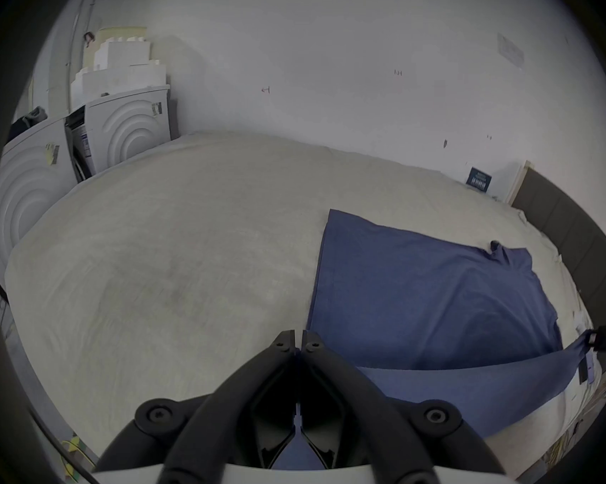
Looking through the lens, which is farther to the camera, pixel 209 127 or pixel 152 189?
pixel 209 127

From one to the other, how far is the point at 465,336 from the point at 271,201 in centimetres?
42.4

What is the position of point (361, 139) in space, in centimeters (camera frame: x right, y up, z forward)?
(30.3, 53.0, 92.4)

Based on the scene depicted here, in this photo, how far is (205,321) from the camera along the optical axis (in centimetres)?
20.1

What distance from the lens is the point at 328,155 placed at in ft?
2.464

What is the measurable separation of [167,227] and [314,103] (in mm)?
920

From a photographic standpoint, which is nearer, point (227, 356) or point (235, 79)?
point (227, 356)

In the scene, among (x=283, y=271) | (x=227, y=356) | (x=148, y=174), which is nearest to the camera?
(x=227, y=356)

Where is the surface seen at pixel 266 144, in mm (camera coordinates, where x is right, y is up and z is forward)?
(-154, 412, 776)

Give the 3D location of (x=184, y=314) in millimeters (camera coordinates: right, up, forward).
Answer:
(-140, -86, 201)

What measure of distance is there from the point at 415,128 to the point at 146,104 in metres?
1.409

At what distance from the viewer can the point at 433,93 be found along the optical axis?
26.63 inches

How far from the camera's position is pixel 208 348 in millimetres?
178

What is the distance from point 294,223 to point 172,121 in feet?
4.365

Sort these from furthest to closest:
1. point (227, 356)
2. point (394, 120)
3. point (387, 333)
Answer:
point (394, 120) → point (387, 333) → point (227, 356)

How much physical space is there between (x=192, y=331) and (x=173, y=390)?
7.2 centimetres

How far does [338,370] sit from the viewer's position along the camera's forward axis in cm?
7.0

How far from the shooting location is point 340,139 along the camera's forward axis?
3.120 ft

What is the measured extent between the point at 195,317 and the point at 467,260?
48.8 cm

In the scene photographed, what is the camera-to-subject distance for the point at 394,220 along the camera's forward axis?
0.411m

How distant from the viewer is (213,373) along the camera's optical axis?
15.9cm

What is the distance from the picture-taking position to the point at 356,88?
0.768 metres

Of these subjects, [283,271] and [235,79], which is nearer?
[283,271]
